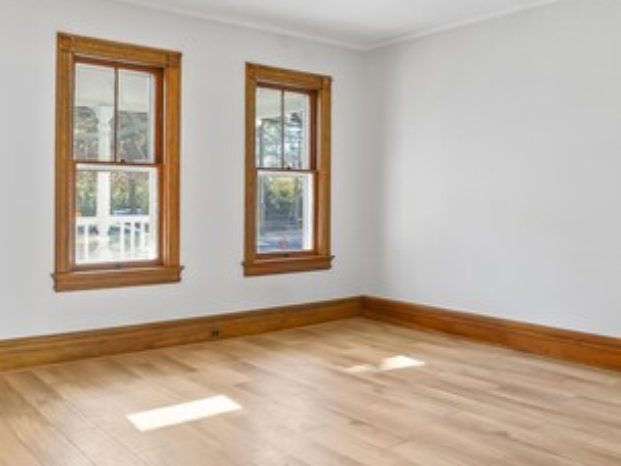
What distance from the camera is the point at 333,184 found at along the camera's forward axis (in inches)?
237

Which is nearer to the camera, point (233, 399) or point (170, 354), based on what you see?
point (233, 399)

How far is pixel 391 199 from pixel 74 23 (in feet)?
11.1

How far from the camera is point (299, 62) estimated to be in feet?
18.6

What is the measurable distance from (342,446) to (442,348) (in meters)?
2.30

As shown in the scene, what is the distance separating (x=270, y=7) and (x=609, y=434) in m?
3.62

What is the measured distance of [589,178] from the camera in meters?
4.85

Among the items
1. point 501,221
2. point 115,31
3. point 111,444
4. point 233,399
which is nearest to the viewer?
point 111,444

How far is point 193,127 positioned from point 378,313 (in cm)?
266

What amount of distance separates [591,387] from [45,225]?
148 inches

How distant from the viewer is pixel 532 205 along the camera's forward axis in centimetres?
516

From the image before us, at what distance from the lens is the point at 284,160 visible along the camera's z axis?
18.8 ft

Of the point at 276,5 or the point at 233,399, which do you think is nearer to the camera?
the point at 233,399

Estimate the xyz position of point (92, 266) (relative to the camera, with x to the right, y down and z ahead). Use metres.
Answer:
(-1.63, 0.25, 4.40)

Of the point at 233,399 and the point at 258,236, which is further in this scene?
the point at 258,236

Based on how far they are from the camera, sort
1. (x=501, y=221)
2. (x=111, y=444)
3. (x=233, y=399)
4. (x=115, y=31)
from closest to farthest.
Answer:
(x=111, y=444), (x=233, y=399), (x=115, y=31), (x=501, y=221)

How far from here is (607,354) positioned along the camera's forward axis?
4813mm

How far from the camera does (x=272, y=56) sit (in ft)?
17.9

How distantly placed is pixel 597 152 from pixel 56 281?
13.1ft

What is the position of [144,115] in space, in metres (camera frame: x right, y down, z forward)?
(-1.34, -0.94, 4.70)

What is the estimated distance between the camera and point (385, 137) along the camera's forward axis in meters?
6.18

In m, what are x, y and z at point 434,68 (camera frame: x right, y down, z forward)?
(1.09, -1.51, 5.75)

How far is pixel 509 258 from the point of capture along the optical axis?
531 cm
